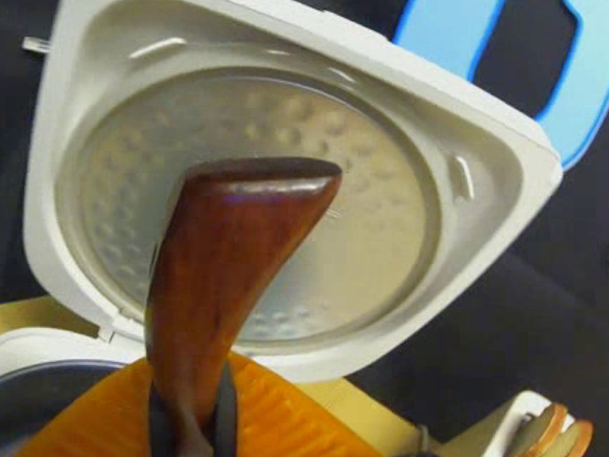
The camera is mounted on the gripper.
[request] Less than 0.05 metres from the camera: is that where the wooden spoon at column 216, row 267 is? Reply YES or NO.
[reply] NO
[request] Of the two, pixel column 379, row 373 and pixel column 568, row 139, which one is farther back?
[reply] pixel column 379, row 373
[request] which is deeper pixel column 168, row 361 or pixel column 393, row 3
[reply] pixel column 393, row 3
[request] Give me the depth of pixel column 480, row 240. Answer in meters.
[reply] 0.224
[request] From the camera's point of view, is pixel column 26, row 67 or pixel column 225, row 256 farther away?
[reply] pixel column 26, row 67
